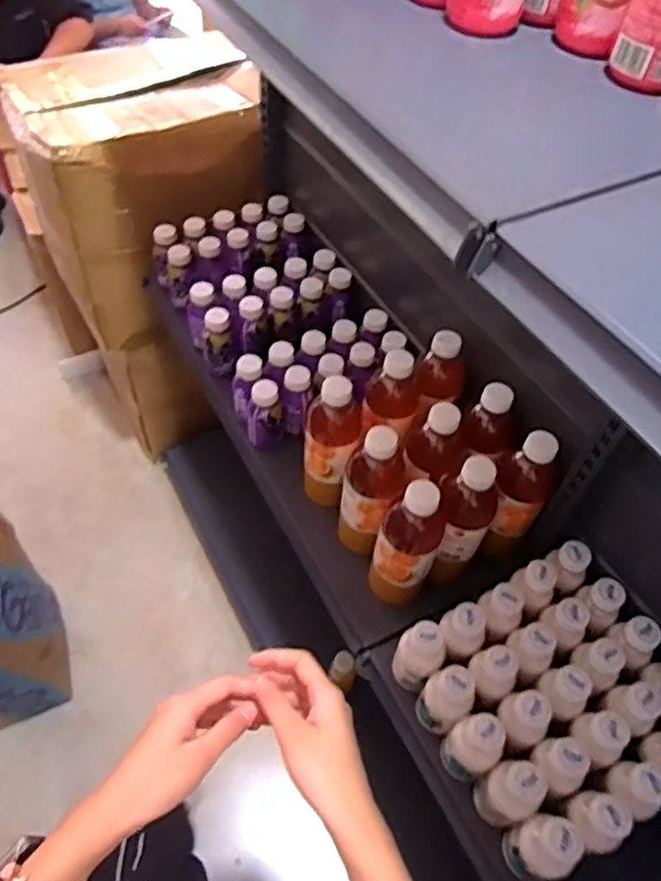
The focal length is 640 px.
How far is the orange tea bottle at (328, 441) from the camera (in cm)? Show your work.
Opposite edges: (344, 376), (318, 505)
Real size ≈ 19.0 cm
Size in the image = √((344 − 318)² + (505 − 376)²) = 132 px
Depth = focal length × real size / size in the image = 640 × 19.0 / 132 = 92.1 cm
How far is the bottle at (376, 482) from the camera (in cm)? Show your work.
Opposite edges: (397, 435), (341, 542)
Real size ≈ 16.4 cm
Size in the image = √((397 − 341)² + (542 − 435)²) = 121 px
Depth = focal length × real size / size in the image = 640 × 16.4 / 121 = 86.7 cm
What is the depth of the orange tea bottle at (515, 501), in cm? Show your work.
Opposite edges: (536, 429), (510, 553)
Real size ≈ 17.2 cm
Size in the image = √((536 − 510)² + (553 − 429)²) = 127 px
Depth = focal length × real size / size in the image = 640 × 17.2 / 127 = 86.7 cm
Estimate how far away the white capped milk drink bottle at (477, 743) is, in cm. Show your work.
Opposite edges: (473, 714), (472, 781)
Real size ≈ 7.9 cm
Size in the image = √((473 − 472)² + (781 − 714)²) = 67 px
Depth = focal length × real size / size in the image = 640 × 7.9 / 67 = 75.5 cm
